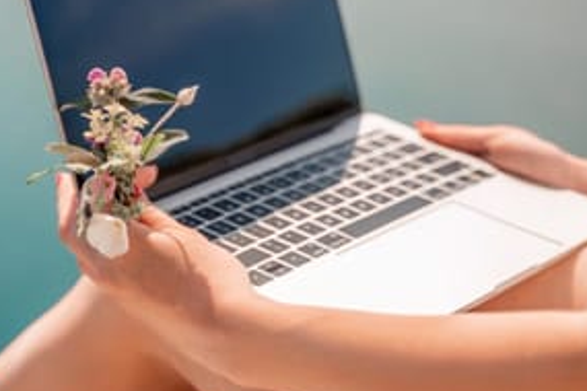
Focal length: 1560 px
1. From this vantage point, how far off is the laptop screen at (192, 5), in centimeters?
~95.5 centimeters
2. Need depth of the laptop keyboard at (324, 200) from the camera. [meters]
~0.953 meters
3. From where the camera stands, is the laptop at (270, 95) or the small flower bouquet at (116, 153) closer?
The small flower bouquet
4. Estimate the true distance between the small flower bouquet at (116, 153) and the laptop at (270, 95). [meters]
~0.241 meters
